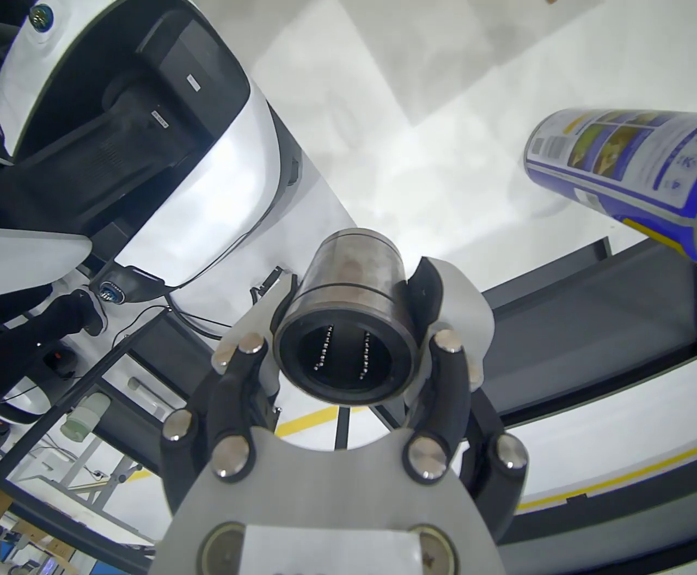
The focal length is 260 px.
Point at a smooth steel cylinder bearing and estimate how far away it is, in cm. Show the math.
Position in the image: (344, 342)
Edge pixels: (321, 399), (397, 250)
Span in the image = sqrt((397 - 321)^2 + (399 - 250)^2) = 167 px
Real span ≈ 7.4 cm
Distance from the camera = focal length * real span / span in the image = 260 * 7.4 / 167 = 11.5 cm
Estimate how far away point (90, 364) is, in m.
1.37
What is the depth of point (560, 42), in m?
0.17
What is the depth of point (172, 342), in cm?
117.2
